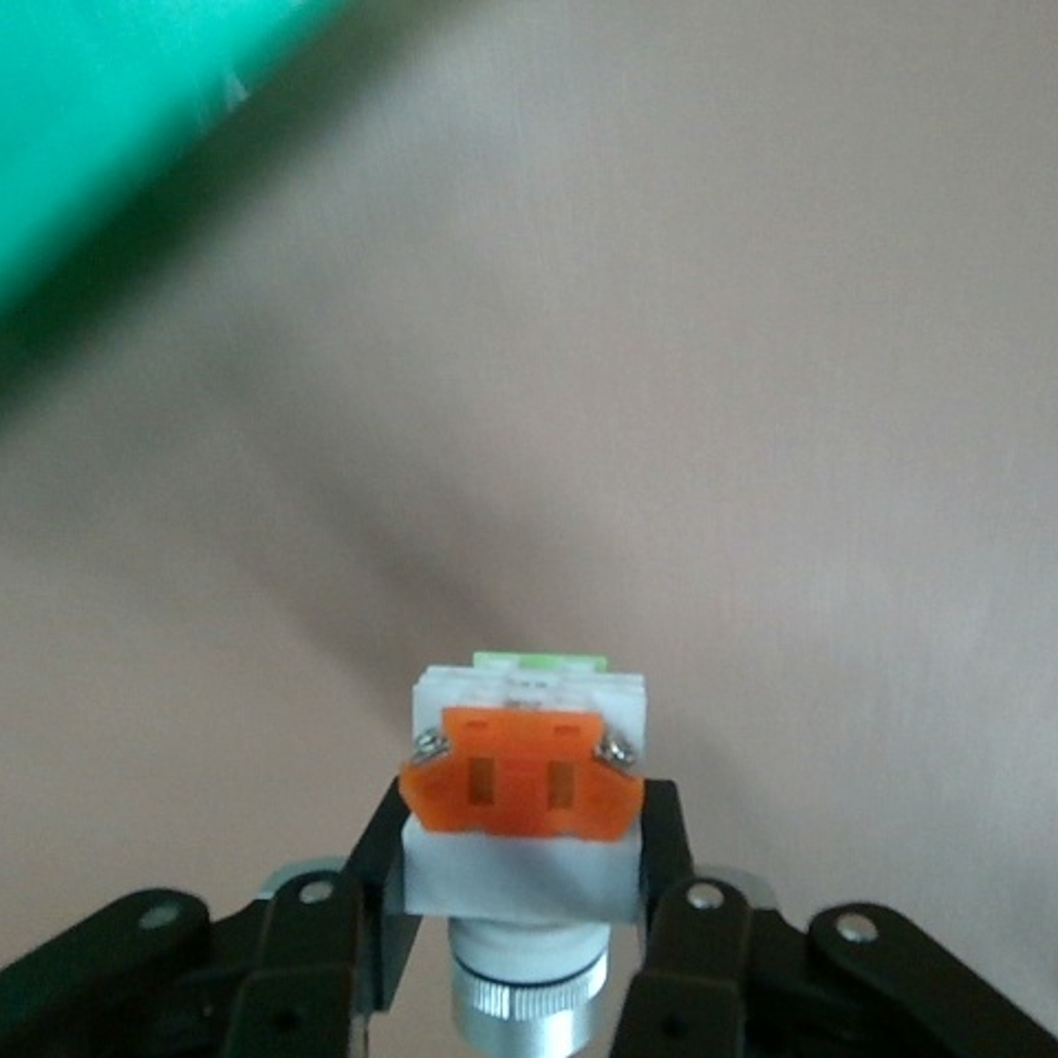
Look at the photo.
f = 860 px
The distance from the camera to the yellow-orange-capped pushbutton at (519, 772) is 5 inches.
